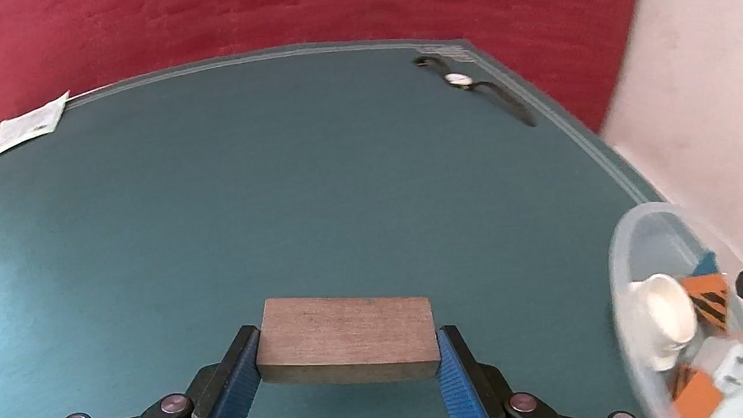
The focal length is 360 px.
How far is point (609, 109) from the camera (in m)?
0.729
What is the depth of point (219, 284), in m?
0.192
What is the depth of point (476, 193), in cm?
25.2
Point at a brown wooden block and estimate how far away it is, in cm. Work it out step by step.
Pixel: (312, 340)
Opposite edges: (348, 298), (348, 383)
Size in the image = 383 - 298 = 85 px
Physical size ≈ 2.9 cm
Depth = focal length * physical size / size in the image = 360 * 2.9 / 85 = 12.3 cm
